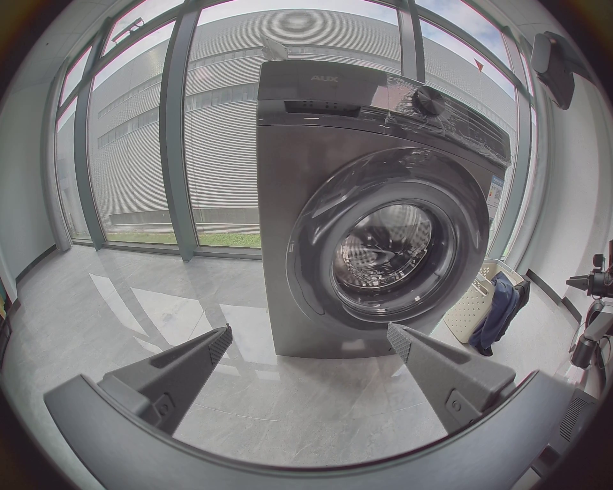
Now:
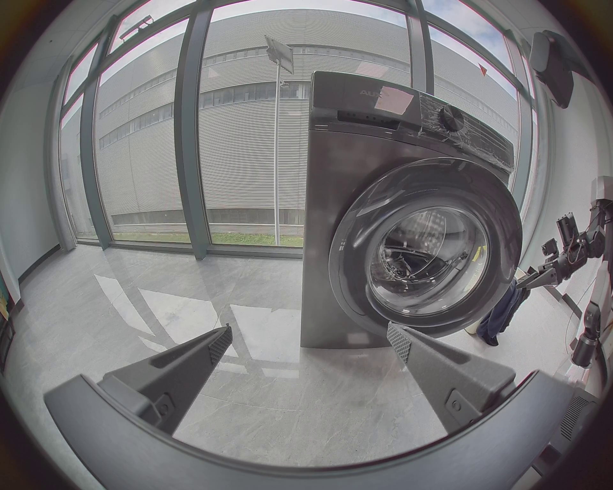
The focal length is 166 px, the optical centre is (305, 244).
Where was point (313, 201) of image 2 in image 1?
[267, 198]
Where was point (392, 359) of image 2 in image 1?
[373, 370]
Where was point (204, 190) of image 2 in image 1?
[194, 191]
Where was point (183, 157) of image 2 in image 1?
[169, 158]
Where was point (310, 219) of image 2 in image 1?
[265, 217]
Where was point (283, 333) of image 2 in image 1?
[260, 339]
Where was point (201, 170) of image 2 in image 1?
[191, 171]
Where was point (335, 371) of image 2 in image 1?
[310, 381]
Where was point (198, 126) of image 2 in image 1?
[184, 127]
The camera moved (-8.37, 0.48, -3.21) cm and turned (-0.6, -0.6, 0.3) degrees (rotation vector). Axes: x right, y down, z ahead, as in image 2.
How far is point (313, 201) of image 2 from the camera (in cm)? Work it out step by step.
In image 1: (267, 198)
Lens distortion: small
With the camera's turn undone = (267, 198) rotated by (0.6, 0.6, -0.3) degrees = (268, 196)
Parallax in x = 268 - 313 = -45 px
Pixels from centre = 268 - 305 = -37 px
Depth = (focal length * move right - pixels from centre * move ahead) / parallax = (166 * (-8.37) - (-37) * (-3.21)) / (-45) = (-1389.42 - 118.77) / (-45) = -1508.19 / (-45) = 33.5 cm
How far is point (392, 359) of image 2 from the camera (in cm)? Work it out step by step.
In image 1: (373, 370)
Lens distortion: too large to triangulate
Depth by eye ~ 54.5 cm
